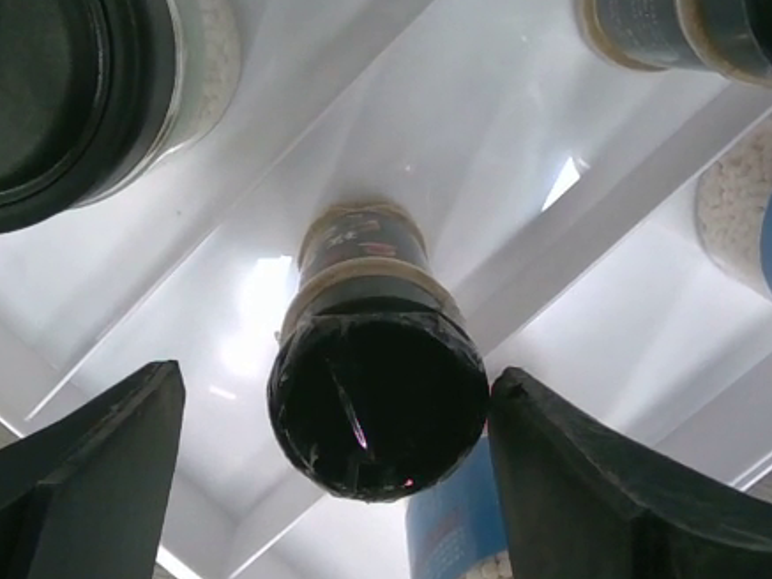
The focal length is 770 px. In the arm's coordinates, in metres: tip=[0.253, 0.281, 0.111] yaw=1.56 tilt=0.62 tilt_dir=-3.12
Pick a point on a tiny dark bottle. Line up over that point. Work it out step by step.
Tiny dark bottle: pixel (377, 383)
Where the gripper would land: (328, 379)
Gap right in the image: about 0.009 m
Gap up in the image: about 0.008 m
Image right, in the arm's axes = (cos(yaw), sin(yaw)) = (cos(1.56), sin(1.56)) = (0.011, 1.000)
Image up, in the arm's axes = (-sin(yaw), cos(yaw)) = (-1.000, 0.011)
Move = gap right * image right + gap up * image up = 0.009 * (0.011, 1.000) + 0.008 * (-1.000, 0.011) = (-0.008, 0.009) m
Goal = tip + move = (0.253, 0.281) + (-0.008, 0.009) = (0.245, 0.290) m
Distance to move = sqrt((-0.008)^2 + 0.009^2) = 0.012 m
Lined up before moving (within 0.02 m)? 0.012 < 0.02, so yes
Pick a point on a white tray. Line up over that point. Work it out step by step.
White tray: pixel (453, 119)
Where the gripper would land: (328, 379)
Gap right in the image: about 0.034 m
Gap up in the image: about 0.046 m
Image right, in the arm's axes = (cos(yaw), sin(yaw)) = (cos(1.56), sin(1.56)) = (0.011, 1.000)
Image up, in the arm's axes = (-sin(yaw), cos(yaw)) = (-1.000, 0.011)
Move = gap right * image right + gap up * image up = 0.034 * (0.011, 1.000) + 0.046 * (-1.000, 0.011) = (-0.046, 0.035) m
Goal = tip + move = (0.253, 0.281) + (-0.046, 0.035) = (0.207, 0.316) m
Distance to move = sqrt((-0.046)^2 + 0.035^2) = 0.058 m
Lined up before moving (within 0.02 m)? 0.058 >= 0.02, so no
